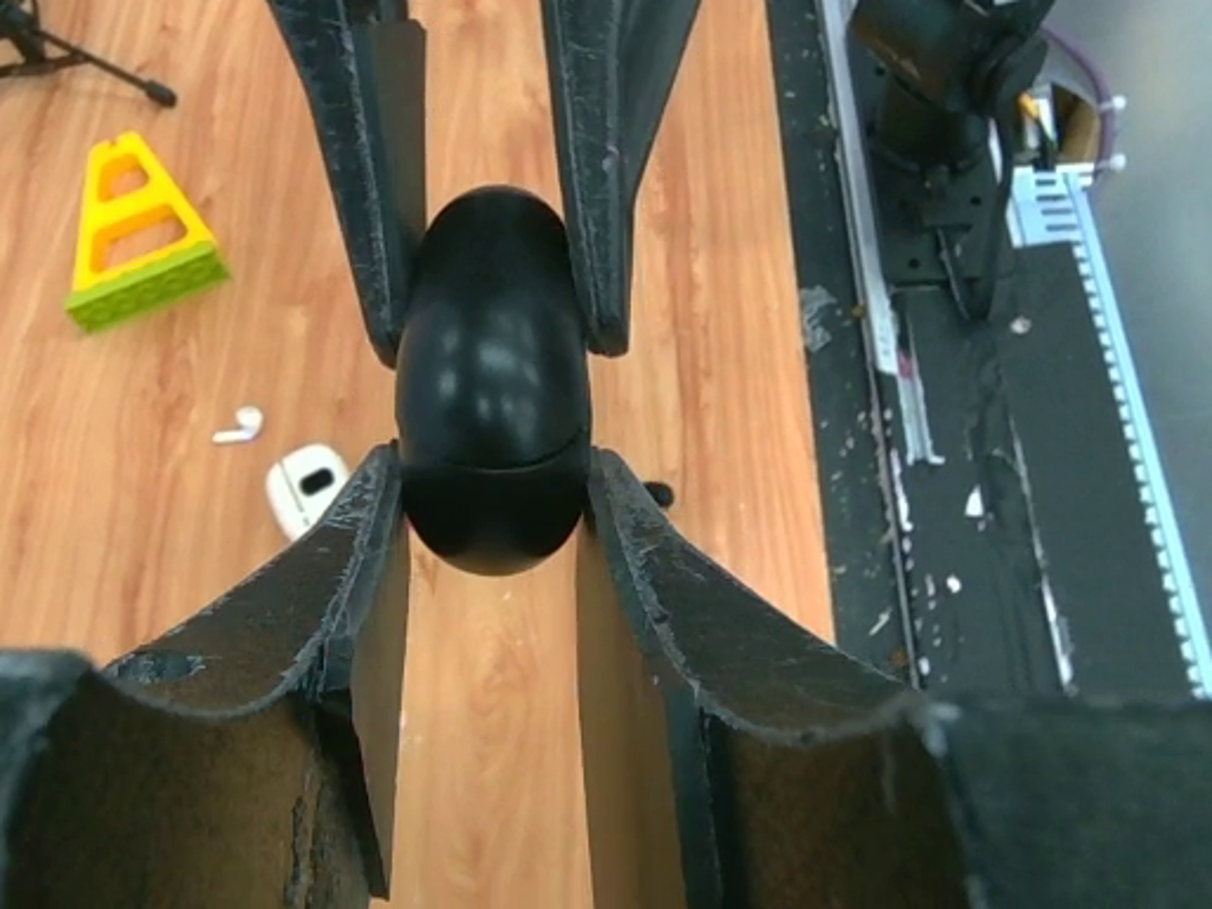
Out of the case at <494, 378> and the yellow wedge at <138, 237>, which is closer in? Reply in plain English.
The nearer to the camera, of the case at <494, 378> and the yellow wedge at <138, 237>, is the case.
